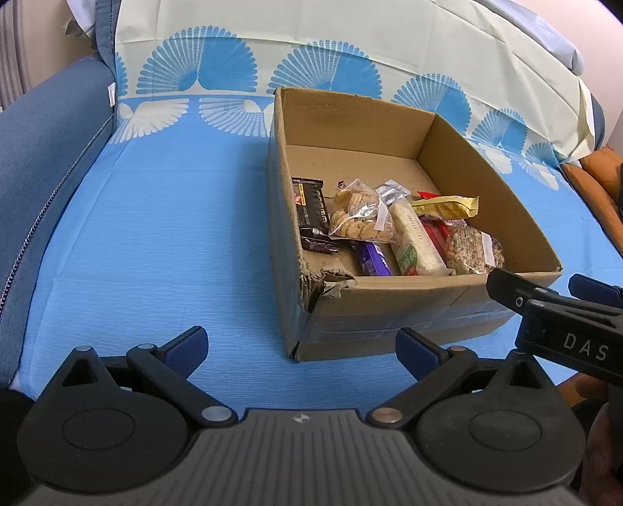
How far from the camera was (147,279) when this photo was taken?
292 mm

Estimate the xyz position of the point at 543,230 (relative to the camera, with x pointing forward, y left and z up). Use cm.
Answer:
(49.2, -55.1, 6.7)

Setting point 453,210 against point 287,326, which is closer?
point 287,326

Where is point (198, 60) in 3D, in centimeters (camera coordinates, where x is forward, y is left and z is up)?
(48.9, 22.7, 43.2)

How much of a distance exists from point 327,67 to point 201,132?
0.323m

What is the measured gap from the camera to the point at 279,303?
0.913 feet

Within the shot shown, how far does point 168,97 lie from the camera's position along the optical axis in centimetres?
52.9

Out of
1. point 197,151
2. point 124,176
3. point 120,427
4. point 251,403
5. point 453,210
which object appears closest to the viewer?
point 120,427

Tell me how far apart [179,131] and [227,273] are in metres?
0.365

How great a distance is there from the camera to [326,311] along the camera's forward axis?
0.612ft

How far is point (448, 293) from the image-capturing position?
19.1 centimetres

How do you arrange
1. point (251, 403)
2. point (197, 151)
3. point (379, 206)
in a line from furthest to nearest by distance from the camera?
1. point (197, 151)
2. point (379, 206)
3. point (251, 403)

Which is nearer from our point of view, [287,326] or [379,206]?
[287,326]

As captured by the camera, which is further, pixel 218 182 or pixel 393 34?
pixel 393 34

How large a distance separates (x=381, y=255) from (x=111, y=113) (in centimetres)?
61.0

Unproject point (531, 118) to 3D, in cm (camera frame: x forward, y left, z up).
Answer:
(66.5, -77.8, 48.3)

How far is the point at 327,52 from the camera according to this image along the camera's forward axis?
532 millimetres

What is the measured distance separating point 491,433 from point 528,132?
3.599 ft

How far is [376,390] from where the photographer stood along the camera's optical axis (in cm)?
25.3

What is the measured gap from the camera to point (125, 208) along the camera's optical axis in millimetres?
352

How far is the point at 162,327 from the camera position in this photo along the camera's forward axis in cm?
26.0

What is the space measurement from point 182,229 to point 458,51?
78.8 cm

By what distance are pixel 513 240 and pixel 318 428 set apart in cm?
35.3
